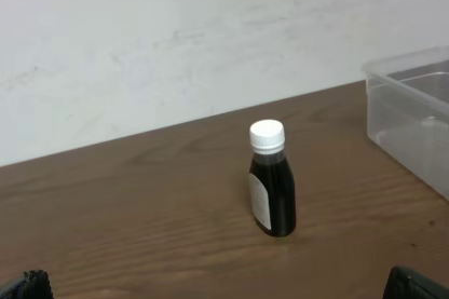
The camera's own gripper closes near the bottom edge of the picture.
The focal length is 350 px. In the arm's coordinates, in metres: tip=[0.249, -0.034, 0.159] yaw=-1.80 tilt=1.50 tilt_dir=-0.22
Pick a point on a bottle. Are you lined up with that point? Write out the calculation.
Bottle: at (270, 177)
Spot straight below the gripper: below the picture
Offset right in the picture ≈ 0.040 m
Offset up in the picture ≈ 0.199 m
Picture right, in the arm's axes = (cos(yaw), sin(yaw)) = (cos(-1.80), sin(-1.80)) = (-0.227, -0.974)
Picture up, in the arm's axes = (-sin(yaw), cos(yaw)) = (0.974, -0.227)
Move = offset right · picture right + offset up · picture up = 0.040 · (-0.227, -0.974) + 0.199 · (0.974, -0.227) = (0.185, -0.084) m
Goal = tip + move = (0.249, -0.034) + (0.185, -0.084) = (0.434, -0.118) m
Distance to move = √(0.185² + (-0.084)²) = 0.203 m
Lined up (within 0.02 m)? 0.203 ≥ 0.02, so no
